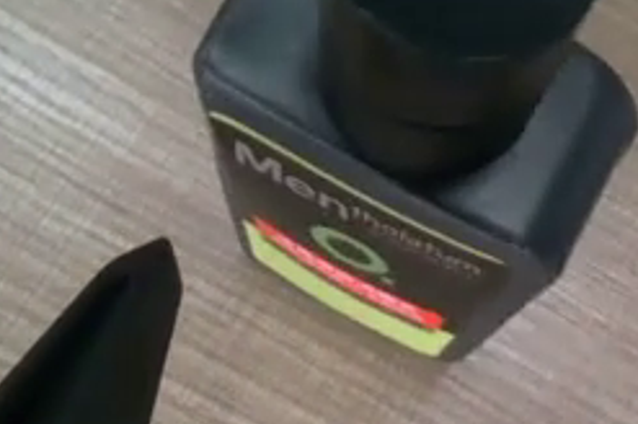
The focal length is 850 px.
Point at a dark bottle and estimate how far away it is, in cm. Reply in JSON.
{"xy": [422, 117], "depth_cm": 9.9}
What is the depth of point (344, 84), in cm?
10.2
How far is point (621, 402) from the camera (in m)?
0.218
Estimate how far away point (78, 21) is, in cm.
21.3
